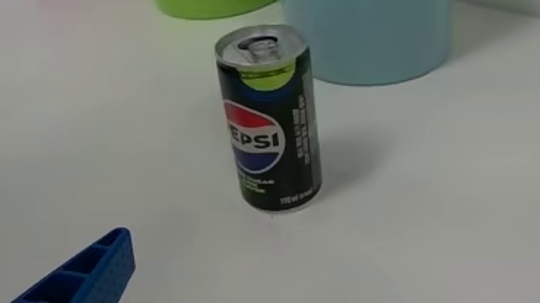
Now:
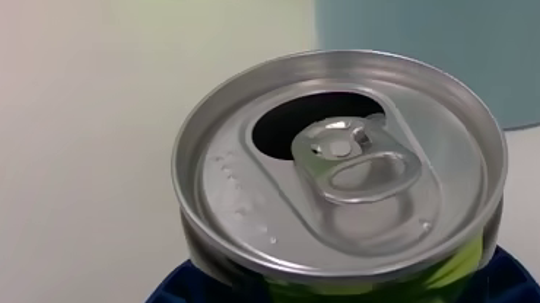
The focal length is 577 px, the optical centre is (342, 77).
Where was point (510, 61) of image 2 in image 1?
[380, 43]
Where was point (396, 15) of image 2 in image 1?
[321, 22]
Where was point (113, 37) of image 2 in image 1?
[167, 49]
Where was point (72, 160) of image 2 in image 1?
[157, 105]
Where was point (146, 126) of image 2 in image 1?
[194, 89]
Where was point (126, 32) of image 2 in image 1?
[175, 46]
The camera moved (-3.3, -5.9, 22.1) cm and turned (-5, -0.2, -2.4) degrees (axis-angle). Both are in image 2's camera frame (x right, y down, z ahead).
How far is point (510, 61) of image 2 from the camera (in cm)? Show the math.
Match in image 1: (380, 43)
Lens distortion: small
Corrected for the turn = (380, 43) rotated by (5, 0.2, 2.4) degrees = (385, -6)
Shift in x = 385 - 510 = -125 px
Pixels from centre = 385 - 342 = 43 px
Depth = (focal length * move right - pixels from centre * move ahead) / shift = (577 * (-3.3) - 43 * 22.1) / (-125) = (-1904.1 - 950.3) / (-125) = -2854.4 / (-125) = 22.8 cm
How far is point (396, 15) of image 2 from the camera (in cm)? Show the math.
Match in image 1: (321, 22)
Lens distortion: small
Corrected for the turn = (321, 22) rotated by (5, 0.2, 2.4) degrees = (326, -30)
Shift in x = 326 - 396 = -70 px
Pixels from centre = 326 - 342 = -16 px
Depth = (focal length * move right - pixels from centre * move ahead) / shift = (577 * (-3.3) - (-16) * 22.1) / (-70) = (-1904.1 - (-353.6)) / (-70) = -1550.5 / (-70) = 22.1 cm
